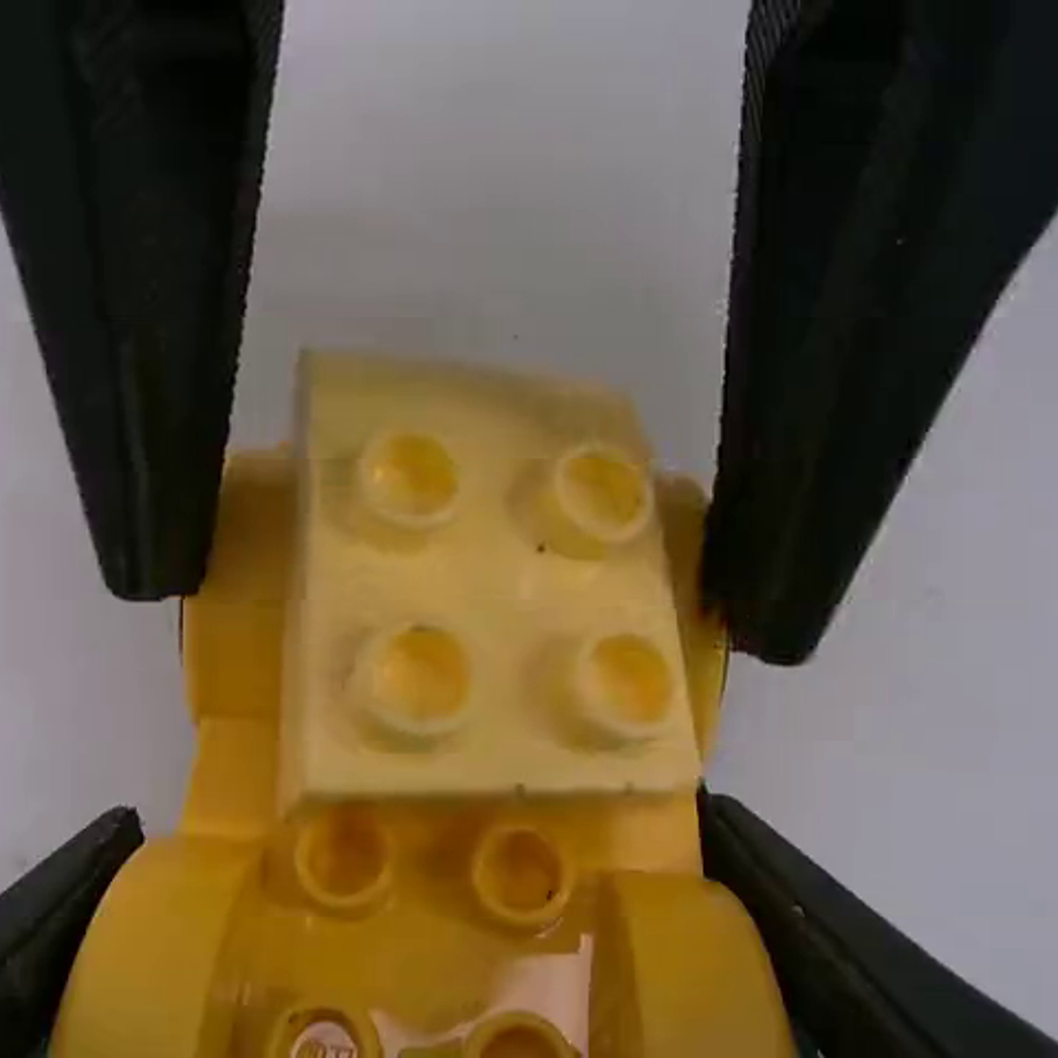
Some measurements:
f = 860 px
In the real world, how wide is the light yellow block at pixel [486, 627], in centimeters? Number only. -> 3.4
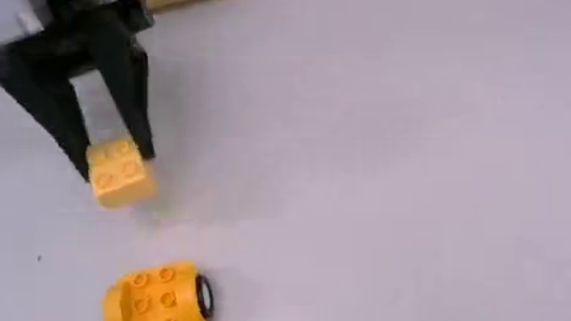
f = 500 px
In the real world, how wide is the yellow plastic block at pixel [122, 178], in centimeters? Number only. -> 3.4
